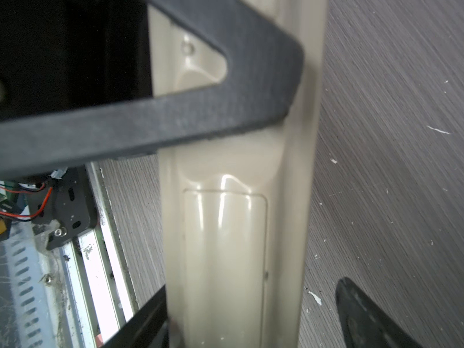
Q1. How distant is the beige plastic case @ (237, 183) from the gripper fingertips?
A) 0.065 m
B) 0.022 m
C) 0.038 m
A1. A

